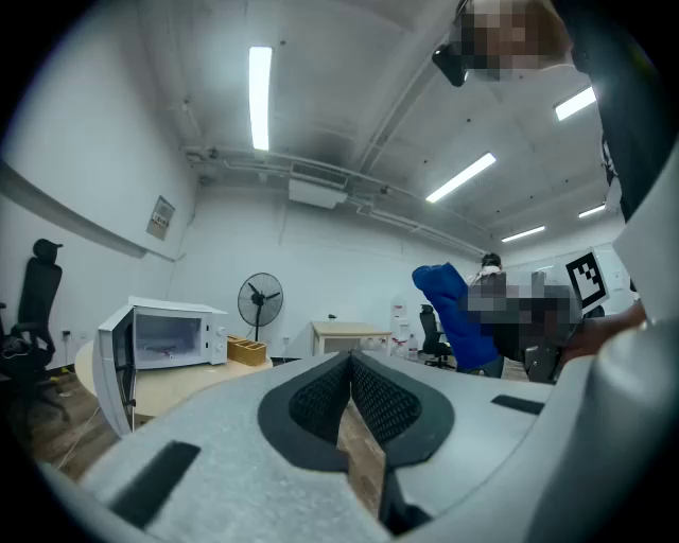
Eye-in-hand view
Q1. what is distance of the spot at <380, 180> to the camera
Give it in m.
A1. Roughly 2.297 m.

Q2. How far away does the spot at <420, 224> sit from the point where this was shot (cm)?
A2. 307.7 cm or so.

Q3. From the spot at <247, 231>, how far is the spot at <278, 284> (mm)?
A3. Roughly 1141 mm in a straight line.

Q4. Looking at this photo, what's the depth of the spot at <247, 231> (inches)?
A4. Roughly 100.2 in from the viewpoint.

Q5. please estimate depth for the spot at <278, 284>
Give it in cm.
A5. It's about 241.5 cm away.

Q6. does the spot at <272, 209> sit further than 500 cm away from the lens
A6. No

